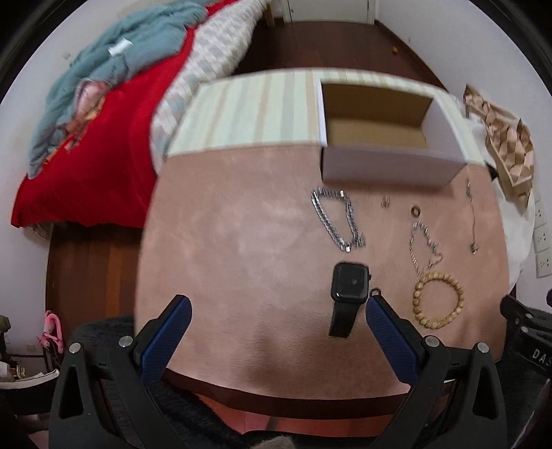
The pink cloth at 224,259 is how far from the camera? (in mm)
I'd say 246 millimeters.
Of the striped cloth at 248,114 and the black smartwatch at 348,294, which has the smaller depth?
That would be the black smartwatch.
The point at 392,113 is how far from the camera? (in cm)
Its depth is about 25 centimeters.
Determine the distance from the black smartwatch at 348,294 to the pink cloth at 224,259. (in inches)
It comes to 6 inches.
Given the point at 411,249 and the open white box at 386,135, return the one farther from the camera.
the open white box at 386,135
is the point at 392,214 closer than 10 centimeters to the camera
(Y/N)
N
